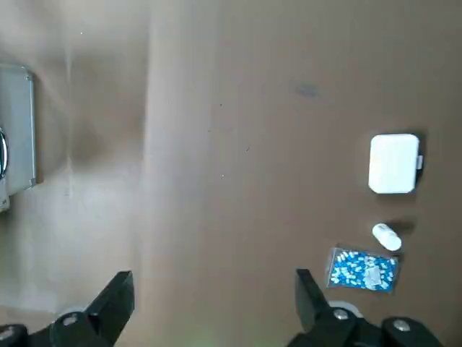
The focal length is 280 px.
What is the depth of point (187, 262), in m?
0.63
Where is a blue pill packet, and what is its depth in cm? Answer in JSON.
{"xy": [362, 270], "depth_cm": 58.6}
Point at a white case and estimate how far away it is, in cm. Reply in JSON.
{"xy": [395, 163], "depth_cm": 50.7}
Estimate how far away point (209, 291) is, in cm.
64.5
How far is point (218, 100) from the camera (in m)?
0.54
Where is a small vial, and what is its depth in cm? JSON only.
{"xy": [386, 236], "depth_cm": 53.5}
